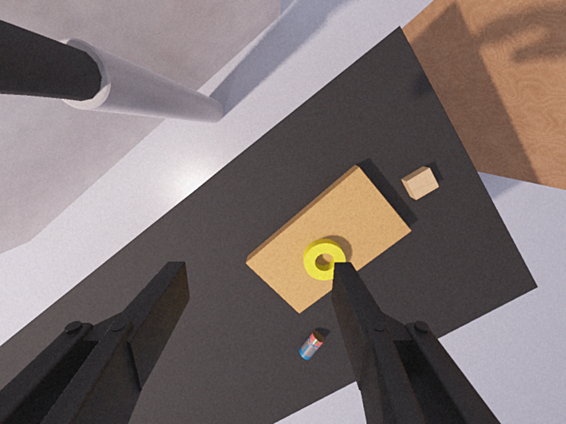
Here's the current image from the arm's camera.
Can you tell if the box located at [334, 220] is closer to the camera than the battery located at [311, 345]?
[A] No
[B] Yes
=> [B] Yes
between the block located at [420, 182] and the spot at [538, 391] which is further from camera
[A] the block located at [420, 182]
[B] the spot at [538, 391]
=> [B] the spot at [538, 391]
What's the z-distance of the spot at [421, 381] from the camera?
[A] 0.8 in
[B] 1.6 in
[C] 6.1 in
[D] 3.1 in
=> [D] 3.1 in
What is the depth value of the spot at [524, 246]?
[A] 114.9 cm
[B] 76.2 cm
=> [A] 114.9 cm
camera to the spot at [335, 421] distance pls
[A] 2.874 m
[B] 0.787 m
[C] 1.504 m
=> [C] 1.504 m
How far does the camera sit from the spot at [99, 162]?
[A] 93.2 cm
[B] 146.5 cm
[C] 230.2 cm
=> [A] 93.2 cm
